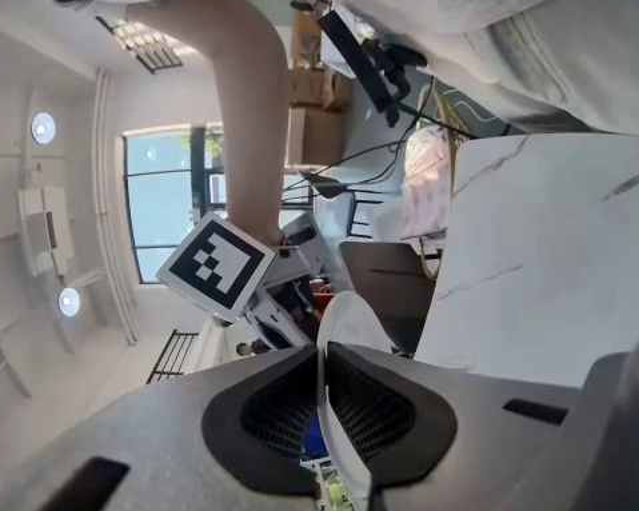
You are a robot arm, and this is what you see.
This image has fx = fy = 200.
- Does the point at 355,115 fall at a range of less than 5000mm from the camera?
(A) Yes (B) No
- A
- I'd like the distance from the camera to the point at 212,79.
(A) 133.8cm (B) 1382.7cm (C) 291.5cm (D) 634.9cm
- C
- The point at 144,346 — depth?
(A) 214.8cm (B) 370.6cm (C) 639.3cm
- B
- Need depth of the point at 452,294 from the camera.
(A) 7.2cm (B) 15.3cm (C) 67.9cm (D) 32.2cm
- D
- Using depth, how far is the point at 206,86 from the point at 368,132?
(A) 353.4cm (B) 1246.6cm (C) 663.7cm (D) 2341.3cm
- A
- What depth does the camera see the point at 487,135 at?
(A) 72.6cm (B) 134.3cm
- A
